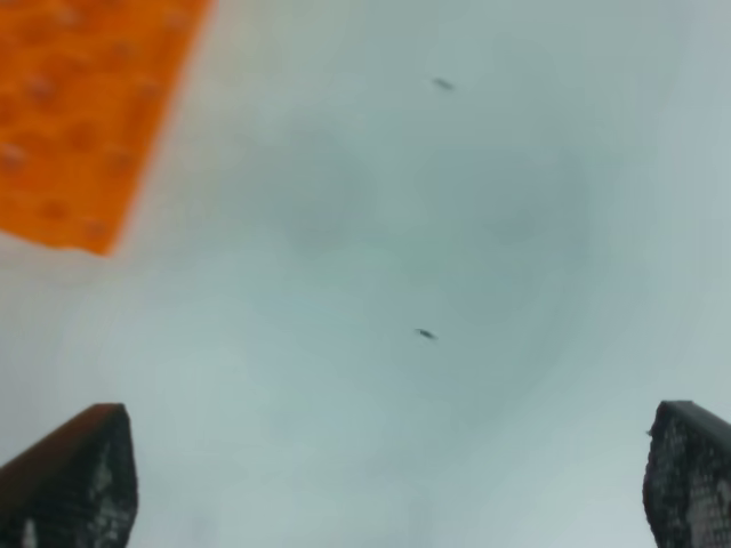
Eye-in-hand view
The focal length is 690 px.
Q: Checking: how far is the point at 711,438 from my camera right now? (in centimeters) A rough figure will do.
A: I'd estimate 10 centimeters.
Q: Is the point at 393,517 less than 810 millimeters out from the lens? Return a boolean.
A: True
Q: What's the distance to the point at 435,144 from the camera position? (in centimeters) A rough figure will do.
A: Estimated at 34 centimeters.
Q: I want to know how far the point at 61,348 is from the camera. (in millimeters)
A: It's about 342 millimeters away.
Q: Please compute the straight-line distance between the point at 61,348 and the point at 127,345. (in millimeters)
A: The distance is about 32 millimeters.
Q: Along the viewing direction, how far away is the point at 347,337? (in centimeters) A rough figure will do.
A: Maybe 34 centimeters.
